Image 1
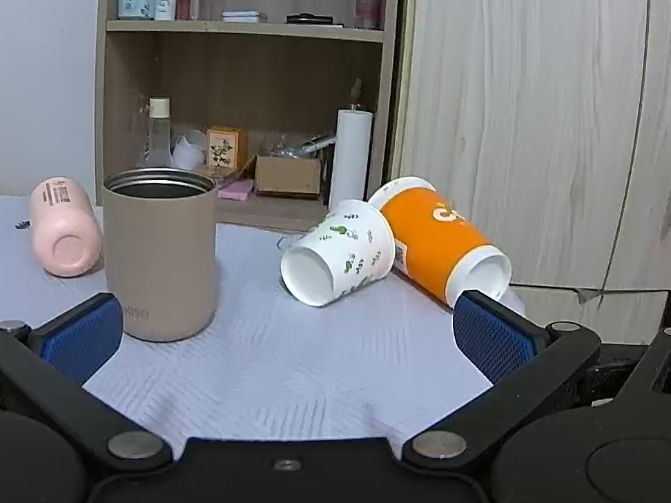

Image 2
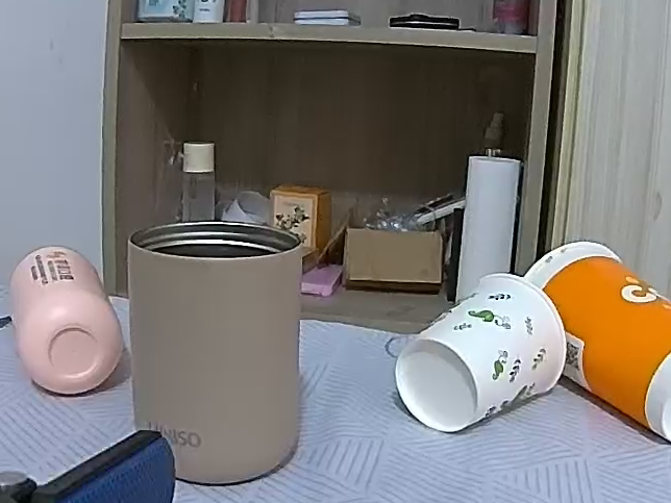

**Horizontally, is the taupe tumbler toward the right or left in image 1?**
left

